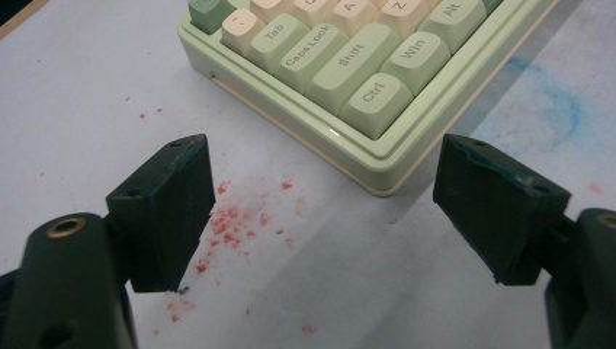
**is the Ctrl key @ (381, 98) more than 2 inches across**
No.

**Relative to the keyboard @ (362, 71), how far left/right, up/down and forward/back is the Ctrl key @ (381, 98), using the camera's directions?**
Right by 0.2 inches; down by 0.5 inches; back by 0.3 inches.

